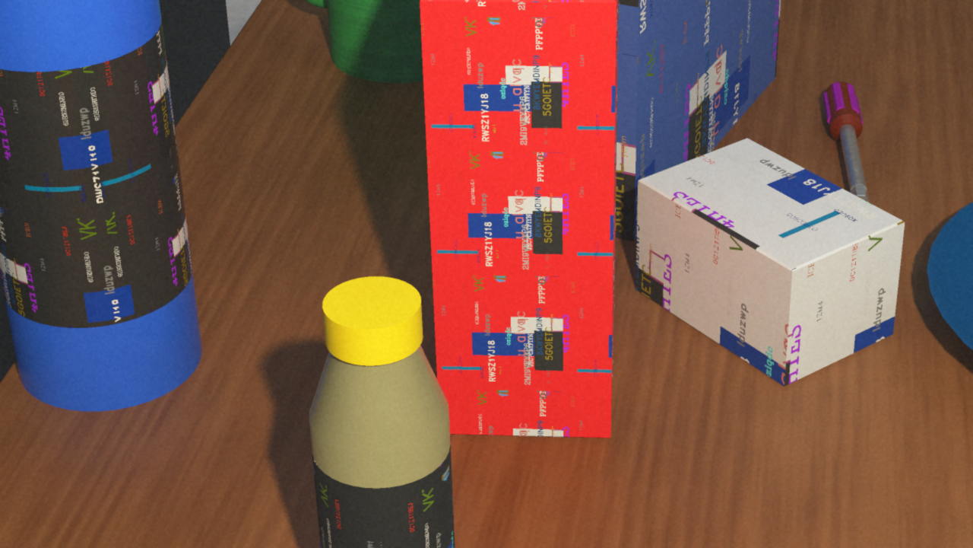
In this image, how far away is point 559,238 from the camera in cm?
68.6

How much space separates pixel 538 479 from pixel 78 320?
0.622 ft

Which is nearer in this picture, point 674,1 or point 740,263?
point 740,263

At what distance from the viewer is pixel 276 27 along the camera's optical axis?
3.522 feet

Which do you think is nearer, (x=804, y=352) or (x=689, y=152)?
(x=804, y=352)

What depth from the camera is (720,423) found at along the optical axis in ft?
2.423

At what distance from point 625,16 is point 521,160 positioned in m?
0.158

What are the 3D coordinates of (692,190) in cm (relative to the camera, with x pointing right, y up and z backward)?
(8.6, 3.5, -78.5)

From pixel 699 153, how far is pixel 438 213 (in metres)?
0.263

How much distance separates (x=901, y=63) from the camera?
3.324ft

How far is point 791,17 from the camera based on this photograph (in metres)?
1.069

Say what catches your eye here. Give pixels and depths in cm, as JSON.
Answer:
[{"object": "screwdriver", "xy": [847, 131], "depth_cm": 92.1}]

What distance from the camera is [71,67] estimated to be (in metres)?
0.679

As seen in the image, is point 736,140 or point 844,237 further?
point 736,140

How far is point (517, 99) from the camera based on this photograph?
0.658 m

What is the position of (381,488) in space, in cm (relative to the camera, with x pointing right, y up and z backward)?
(-3.2, -6.6, -58.0)

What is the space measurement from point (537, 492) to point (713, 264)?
13.1 cm

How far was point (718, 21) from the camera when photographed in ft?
2.942
